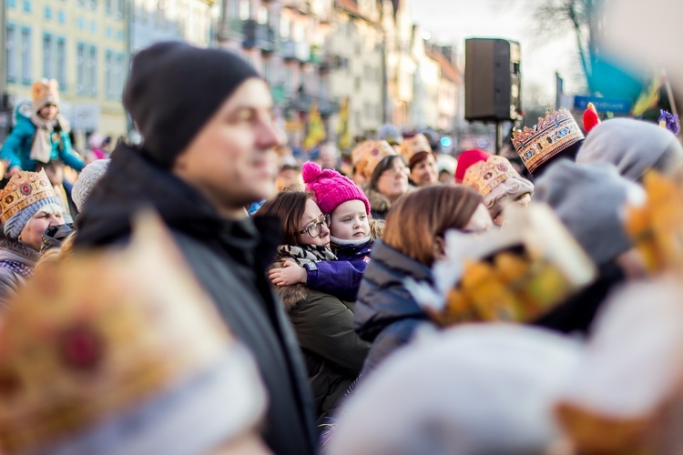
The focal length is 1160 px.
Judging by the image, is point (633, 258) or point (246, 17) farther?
point (246, 17)

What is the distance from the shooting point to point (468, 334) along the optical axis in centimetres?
195

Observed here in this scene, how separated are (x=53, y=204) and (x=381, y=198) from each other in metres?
3.01

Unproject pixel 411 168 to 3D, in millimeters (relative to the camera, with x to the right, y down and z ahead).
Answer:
(627, -529, 10430)

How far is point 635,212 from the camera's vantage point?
2076mm

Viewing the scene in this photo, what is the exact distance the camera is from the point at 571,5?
34.5 meters

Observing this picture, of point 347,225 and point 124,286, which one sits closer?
point 124,286

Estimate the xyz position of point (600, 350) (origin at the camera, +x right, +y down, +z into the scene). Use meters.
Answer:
(0.41, 0.20, 1.85)

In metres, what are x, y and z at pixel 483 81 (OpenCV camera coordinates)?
(1.47, -1.52, 12.04)

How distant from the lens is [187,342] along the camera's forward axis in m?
1.84

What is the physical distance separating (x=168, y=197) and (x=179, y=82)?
305mm

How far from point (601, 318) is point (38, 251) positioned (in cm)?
475

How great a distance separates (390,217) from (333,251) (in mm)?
2848

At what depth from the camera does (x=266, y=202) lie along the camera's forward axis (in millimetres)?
6074

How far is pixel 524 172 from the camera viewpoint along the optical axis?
9500 mm

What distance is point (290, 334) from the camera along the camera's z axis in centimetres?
280

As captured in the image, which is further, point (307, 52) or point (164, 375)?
point (307, 52)

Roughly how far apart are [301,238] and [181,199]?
3.24m

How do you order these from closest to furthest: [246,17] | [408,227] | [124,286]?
[124,286] < [408,227] < [246,17]

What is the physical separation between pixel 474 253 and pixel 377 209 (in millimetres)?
6311

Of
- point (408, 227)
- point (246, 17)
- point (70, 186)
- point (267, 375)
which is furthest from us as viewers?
point (246, 17)

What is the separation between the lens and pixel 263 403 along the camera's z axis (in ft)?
6.75

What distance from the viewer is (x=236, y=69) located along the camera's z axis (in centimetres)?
264
